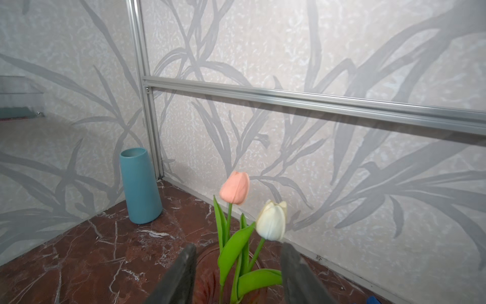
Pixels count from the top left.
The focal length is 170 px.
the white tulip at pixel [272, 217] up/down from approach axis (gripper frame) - 6.1 cm down
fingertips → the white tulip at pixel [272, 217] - 10.9 cm
